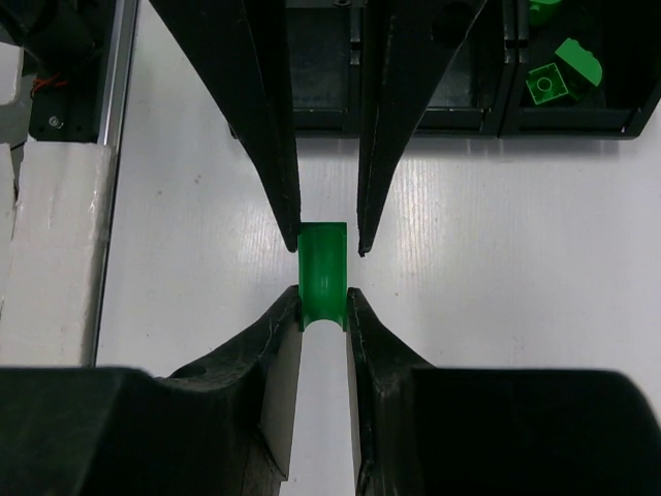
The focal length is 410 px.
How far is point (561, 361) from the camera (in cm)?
34.9
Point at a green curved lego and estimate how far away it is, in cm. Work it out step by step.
Location: (322, 240)
Edges: (300, 275), (346, 275)
Span in pixels = 346 − 300 = 46 px
Real span ≈ 1.5 cm
Depth = focal length × real span ÷ span in pixels = 410 × 1.5 ÷ 46 = 13.4 cm
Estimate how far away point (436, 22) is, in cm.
7.4
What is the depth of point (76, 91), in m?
0.414
